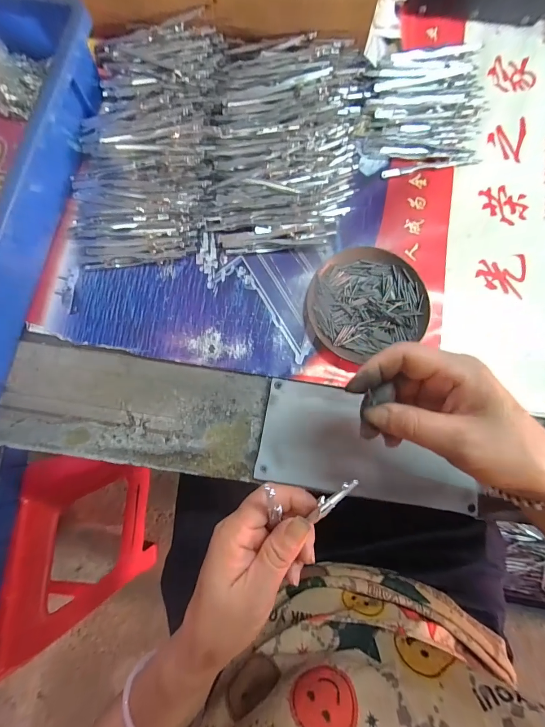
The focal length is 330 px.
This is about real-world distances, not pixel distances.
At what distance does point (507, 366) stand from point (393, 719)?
0.984 feet

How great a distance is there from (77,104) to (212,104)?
0.14 m

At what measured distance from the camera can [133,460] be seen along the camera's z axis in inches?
12.30

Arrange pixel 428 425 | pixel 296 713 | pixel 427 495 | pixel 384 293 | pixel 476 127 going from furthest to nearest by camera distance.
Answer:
1. pixel 476 127
2. pixel 384 293
3. pixel 427 495
4. pixel 296 713
5. pixel 428 425

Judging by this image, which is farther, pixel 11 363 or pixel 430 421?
pixel 11 363

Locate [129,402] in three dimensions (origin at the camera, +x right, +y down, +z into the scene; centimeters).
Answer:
(-14.0, 3.8, 32.1)

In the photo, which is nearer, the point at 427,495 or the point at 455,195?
the point at 427,495

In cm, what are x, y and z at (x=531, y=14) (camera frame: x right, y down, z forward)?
(29.8, -40.2, 38.3)

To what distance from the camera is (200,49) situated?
34.6 cm

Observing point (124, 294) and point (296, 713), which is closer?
point (296, 713)

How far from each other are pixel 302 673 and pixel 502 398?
25.2 centimetres

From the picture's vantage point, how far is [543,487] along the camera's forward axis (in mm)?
191

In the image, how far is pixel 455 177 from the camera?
14.28 inches

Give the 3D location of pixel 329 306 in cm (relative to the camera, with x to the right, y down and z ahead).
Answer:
(5.6, -5.6, 32.5)

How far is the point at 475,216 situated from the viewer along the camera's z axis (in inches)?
14.02

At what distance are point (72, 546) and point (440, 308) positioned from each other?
108.6cm

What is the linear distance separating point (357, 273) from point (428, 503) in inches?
8.96

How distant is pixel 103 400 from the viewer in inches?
12.70

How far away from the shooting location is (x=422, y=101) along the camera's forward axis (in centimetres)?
36.6

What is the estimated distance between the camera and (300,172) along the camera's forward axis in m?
0.34

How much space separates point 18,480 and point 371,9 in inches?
27.97

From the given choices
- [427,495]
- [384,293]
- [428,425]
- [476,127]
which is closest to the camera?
[428,425]

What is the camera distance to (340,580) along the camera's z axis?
13.72 inches
